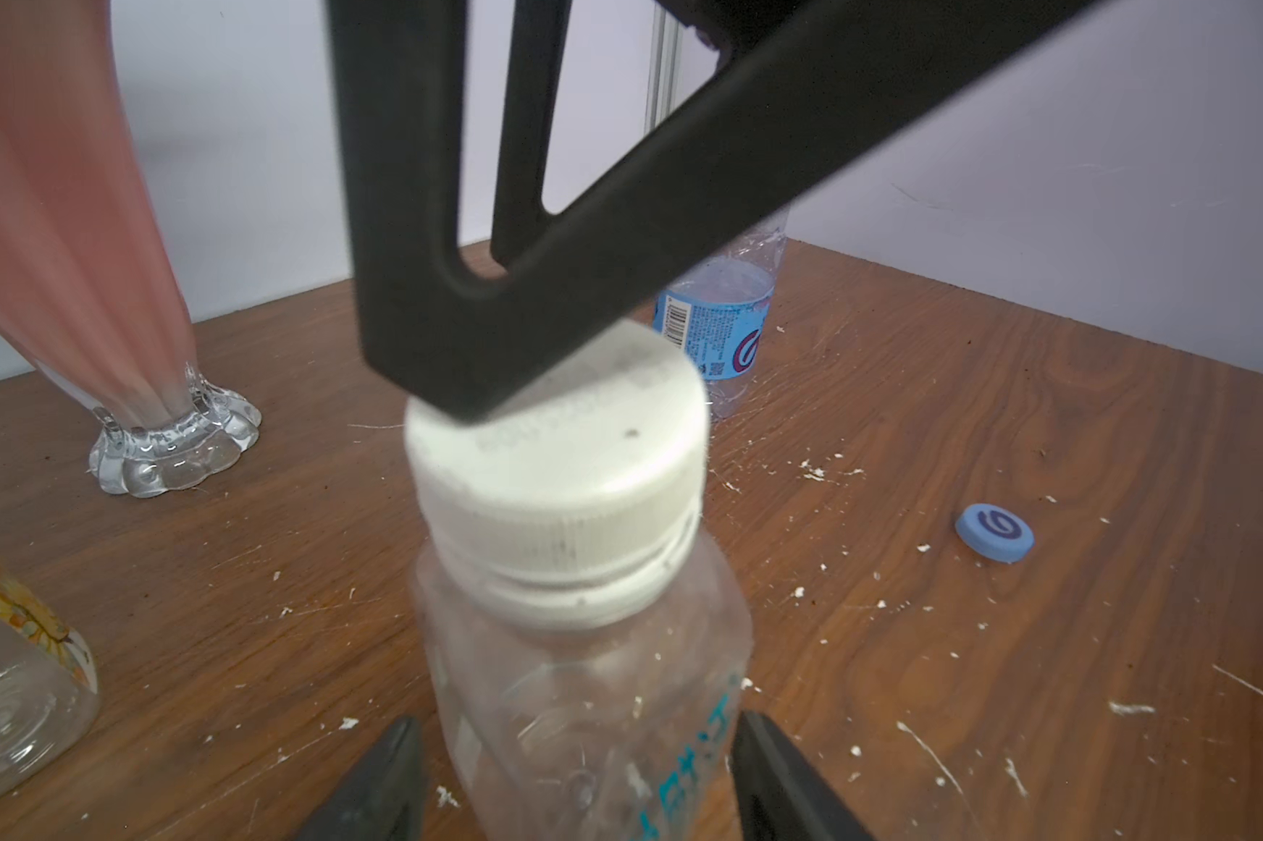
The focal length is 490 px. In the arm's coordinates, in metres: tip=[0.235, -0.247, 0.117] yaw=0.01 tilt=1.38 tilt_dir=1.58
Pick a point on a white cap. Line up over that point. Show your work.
White cap: pixel (557, 466)
Spot straight below the gripper: (569, 727)
Gap right in the picture ≈ -0.002 m
Gap up in the picture ≈ 0.002 m
Picture right, in the arm's axes = (cos(yaw), sin(yaw)) = (cos(0.01), sin(0.01)) = (1.000, 0.010)
Picture up, in the arm's axes = (-sin(yaw), cos(yaw)) = (-0.010, 1.000)
Move = gap right × picture right + gap up × picture up = -0.002 × (1.000, 0.010) + 0.002 × (-0.010, 1.000) = (-0.002, 0.002) m
New position = tip + move = (0.235, -0.247) + (-0.002, 0.002) = (0.233, -0.245) m
Length of the move = √((-0.002)² + 0.002²) = 0.003 m
Lined up before the move (within 0.02 m)? 0.003 < 0.02, so yes
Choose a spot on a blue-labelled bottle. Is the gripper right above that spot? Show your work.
Blue-labelled bottle: pixel (723, 323)
Spot straight below the gripper: (569, 727)
Gap right in the picture ≈ 0.095 m
Gap up in the picture ≈ 0.232 m
Picture right, in the arm's axes = (cos(yaw), sin(yaw)) = (cos(0.01), sin(0.01)) = (1.000, 0.010)
Picture up, in the arm's axes = (-sin(yaw), cos(yaw)) = (-0.010, 1.000)
Move = gap right × picture right + gap up × picture up = 0.095 × (1.000, 0.010) + 0.232 × (-0.010, 1.000) = (0.093, 0.233) m
New position = tip + move = (0.235, -0.247) + (0.093, 0.233) = (0.328, -0.014) m
Length of the move = √(0.093² + 0.233²) = 0.251 m
Lined up (within 0.02 m)? 0.251 ≥ 0.02, so no
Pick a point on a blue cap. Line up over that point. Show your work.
Blue cap: pixel (993, 530)
Spot straight below the gripper: (569, 727)
Gap right in the picture ≈ 0.230 m
Gap up in the picture ≈ 0.137 m
Picture right, in the arm's axes = (cos(yaw), sin(yaw)) = (cos(0.01), sin(0.01)) = (1.000, 0.010)
Picture up, in the arm's axes = (-sin(yaw), cos(yaw)) = (-0.010, 1.000)
Move = gap right × picture right + gap up × picture up = 0.230 × (1.000, 0.010) + 0.137 × (-0.010, 1.000) = (0.229, 0.139) m
New position = tip + move = (0.235, -0.247) + (0.229, 0.139) = (0.464, -0.108) m
Length of the move = √(0.229² + 0.139²) = 0.268 m
Lined up before the move (within 0.02 m)? 0.268 ≥ 0.02, so no
